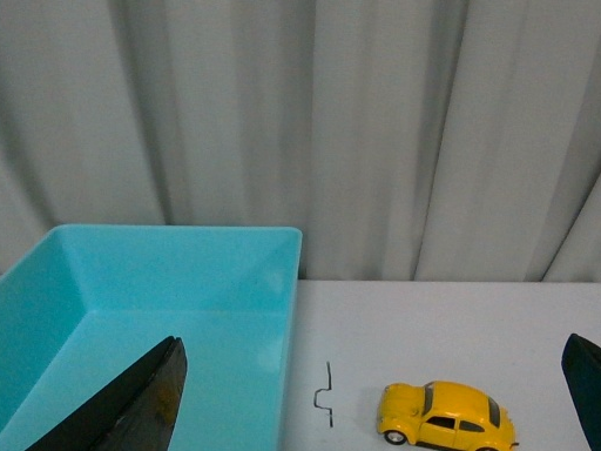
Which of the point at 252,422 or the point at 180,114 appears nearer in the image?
the point at 252,422

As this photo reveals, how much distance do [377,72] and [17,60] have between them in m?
0.323

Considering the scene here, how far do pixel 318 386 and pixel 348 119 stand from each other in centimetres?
24.7

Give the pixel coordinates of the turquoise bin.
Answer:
[127,341]

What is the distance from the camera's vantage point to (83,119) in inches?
17.66

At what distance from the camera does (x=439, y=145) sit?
1.547ft

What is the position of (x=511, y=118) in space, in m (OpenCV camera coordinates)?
(0.196, -0.100, 0.428)

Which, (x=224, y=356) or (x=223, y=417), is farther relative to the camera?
(x=224, y=356)

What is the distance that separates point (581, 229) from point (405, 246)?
0.635 ft

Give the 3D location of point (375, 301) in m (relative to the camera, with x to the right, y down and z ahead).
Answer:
(0.084, 0.085, 0.521)

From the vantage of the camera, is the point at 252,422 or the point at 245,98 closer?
the point at 252,422

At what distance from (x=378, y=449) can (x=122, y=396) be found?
1.083ft

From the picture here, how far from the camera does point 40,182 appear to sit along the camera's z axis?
0.501 m

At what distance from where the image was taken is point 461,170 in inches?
18.13

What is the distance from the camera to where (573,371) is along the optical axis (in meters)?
0.094

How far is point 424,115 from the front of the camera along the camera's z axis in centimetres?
45.1

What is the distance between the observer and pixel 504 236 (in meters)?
0.507

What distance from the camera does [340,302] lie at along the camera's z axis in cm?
52.0
